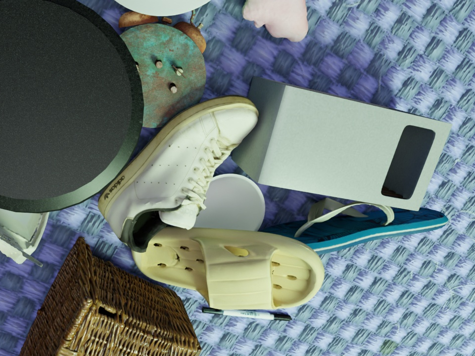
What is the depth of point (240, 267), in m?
0.533
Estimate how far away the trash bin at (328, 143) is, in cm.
58.9
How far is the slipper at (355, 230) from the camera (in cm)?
63.6
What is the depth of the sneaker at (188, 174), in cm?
55.0
